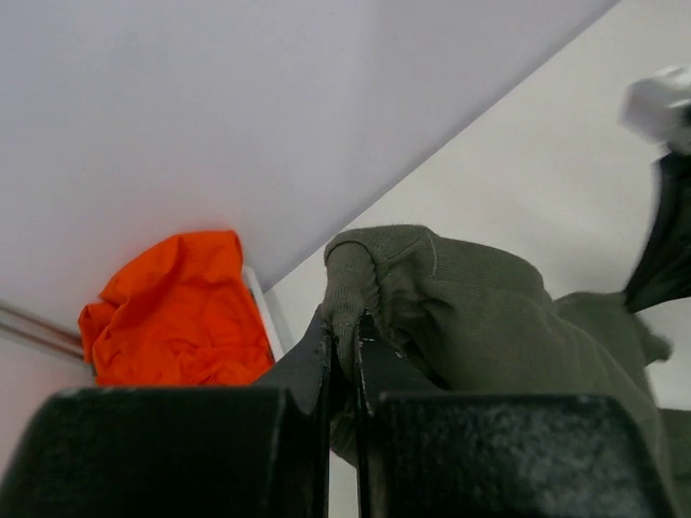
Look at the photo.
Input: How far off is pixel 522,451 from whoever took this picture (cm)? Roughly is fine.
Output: That's 3 cm.
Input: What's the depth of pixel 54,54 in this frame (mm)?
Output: Approximately 433 mm.
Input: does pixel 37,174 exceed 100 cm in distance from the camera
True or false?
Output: false
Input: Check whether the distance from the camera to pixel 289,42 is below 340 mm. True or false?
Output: false
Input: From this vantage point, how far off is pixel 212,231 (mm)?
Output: Depth: 630 mm.
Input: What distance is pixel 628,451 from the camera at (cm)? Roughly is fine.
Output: Approximately 3 cm.
